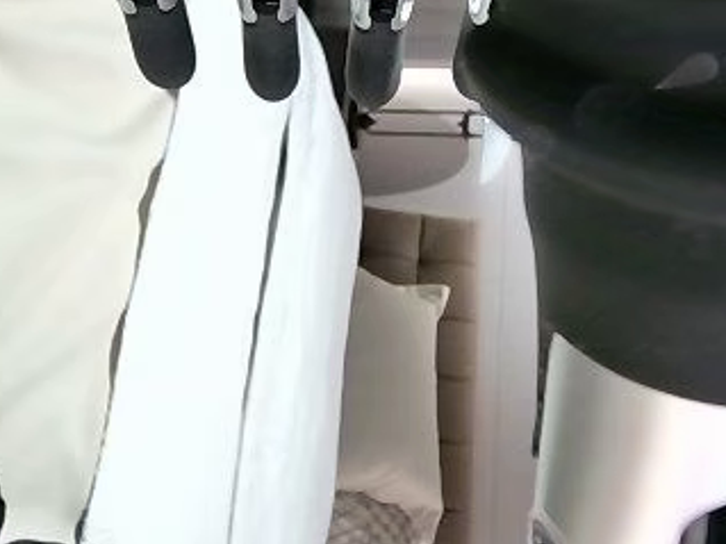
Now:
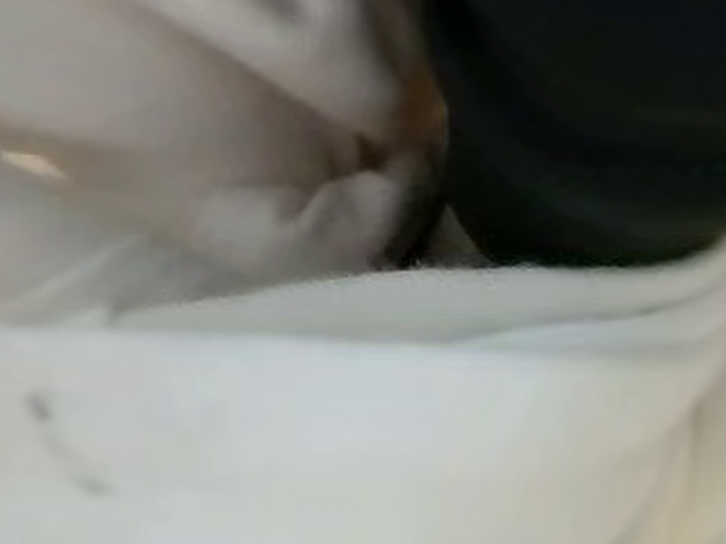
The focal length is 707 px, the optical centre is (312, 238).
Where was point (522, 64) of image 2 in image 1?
moved
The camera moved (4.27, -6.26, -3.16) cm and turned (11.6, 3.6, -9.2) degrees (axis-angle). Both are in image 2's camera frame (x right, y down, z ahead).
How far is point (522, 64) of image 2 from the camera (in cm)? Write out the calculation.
Match in image 1: it moved, so can't triangulate
Depth by eye ≈ 7.0 cm
